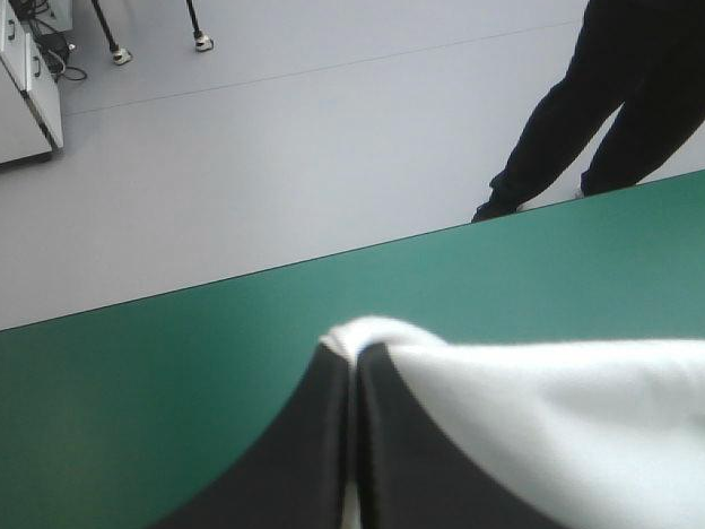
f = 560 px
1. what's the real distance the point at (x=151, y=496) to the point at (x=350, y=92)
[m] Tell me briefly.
1.83 m
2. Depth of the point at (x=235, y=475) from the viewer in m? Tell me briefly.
Roughly 0.07 m.
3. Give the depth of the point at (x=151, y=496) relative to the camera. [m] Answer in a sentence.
The depth is 0.52 m.
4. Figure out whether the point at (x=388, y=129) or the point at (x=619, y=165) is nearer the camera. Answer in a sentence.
The point at (x=619, y=165) is nearer the lens.
